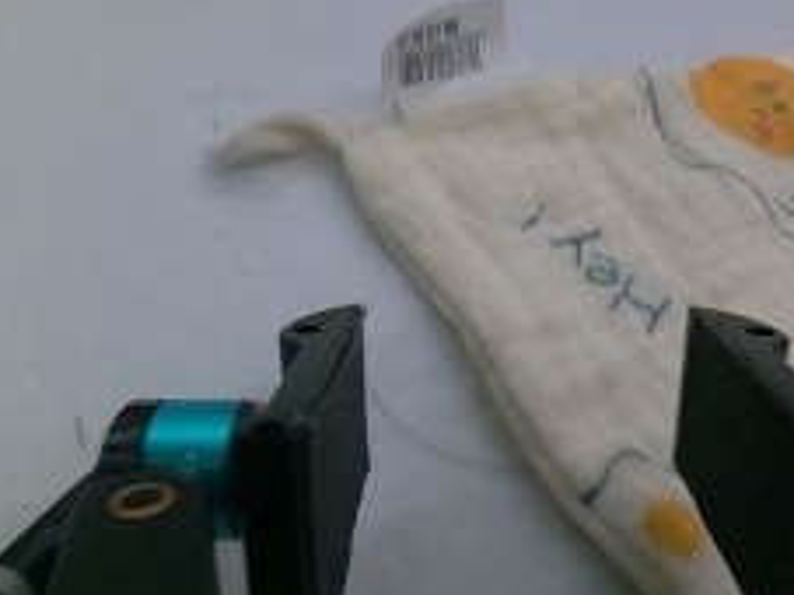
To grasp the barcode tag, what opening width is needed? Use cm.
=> 1.7
